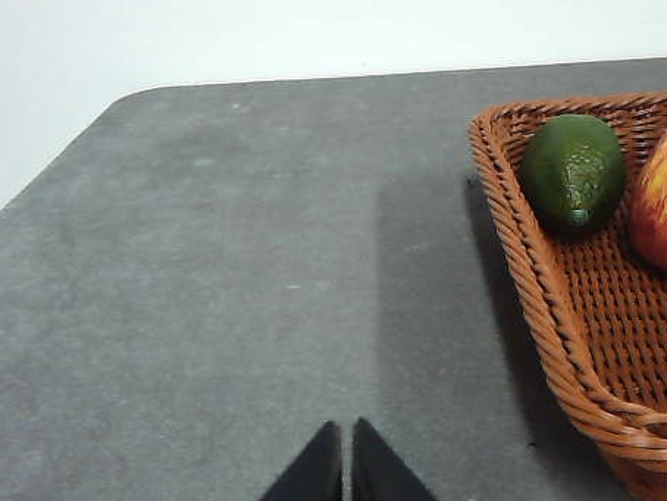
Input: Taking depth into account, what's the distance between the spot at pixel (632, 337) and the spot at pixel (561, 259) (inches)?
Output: 2.7 inches
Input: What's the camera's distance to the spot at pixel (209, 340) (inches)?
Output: 13.4 inches
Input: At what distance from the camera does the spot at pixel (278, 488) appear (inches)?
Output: 3.7 inches
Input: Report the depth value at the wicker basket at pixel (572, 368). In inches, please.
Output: 8.5 inches
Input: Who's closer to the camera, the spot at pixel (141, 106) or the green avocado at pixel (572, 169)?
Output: The green avocado at pixel (572, 169)
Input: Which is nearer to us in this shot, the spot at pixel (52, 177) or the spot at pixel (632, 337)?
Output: The spot at pixel (632, 337)
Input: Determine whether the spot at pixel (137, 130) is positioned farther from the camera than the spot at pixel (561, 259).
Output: Yes
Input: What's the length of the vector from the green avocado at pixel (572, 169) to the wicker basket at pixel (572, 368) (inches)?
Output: 6.5 inches
